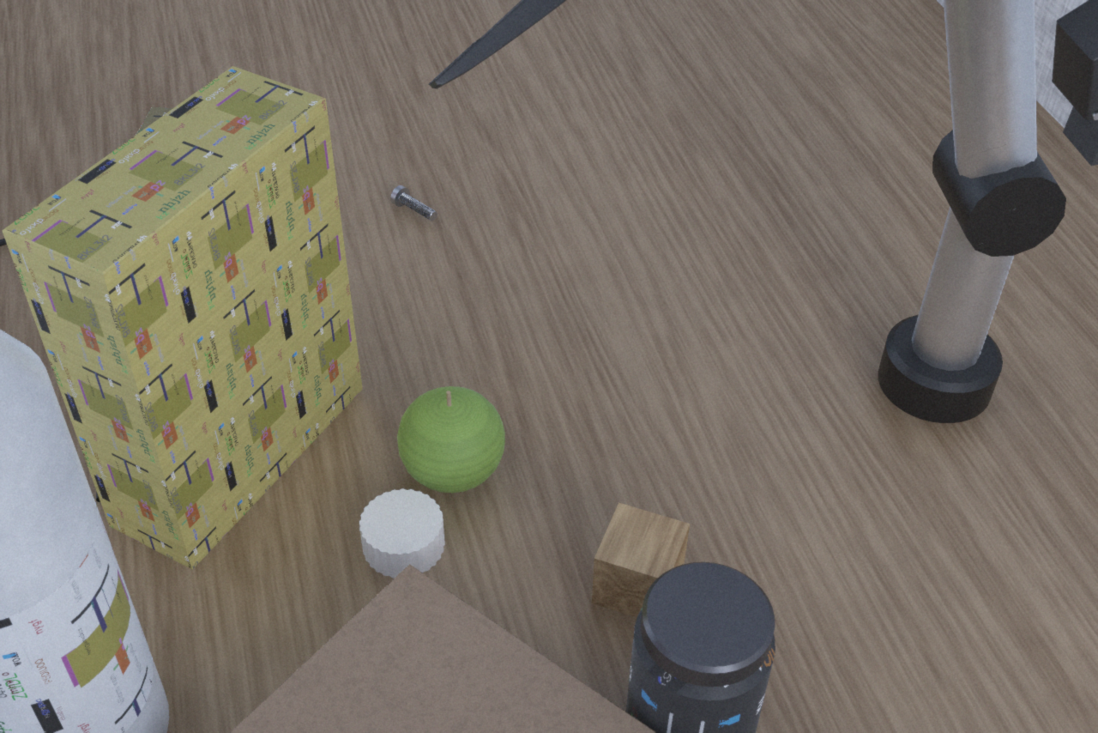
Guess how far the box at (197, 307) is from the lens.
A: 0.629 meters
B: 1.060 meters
A: 0.629 meters
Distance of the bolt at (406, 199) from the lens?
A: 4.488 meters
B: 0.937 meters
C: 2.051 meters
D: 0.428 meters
B: 0.937 meters
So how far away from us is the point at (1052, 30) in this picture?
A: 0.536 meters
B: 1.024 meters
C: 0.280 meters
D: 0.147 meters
B: 1.024 meters
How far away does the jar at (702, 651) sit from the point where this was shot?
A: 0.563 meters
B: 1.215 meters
A: 0.563 meters
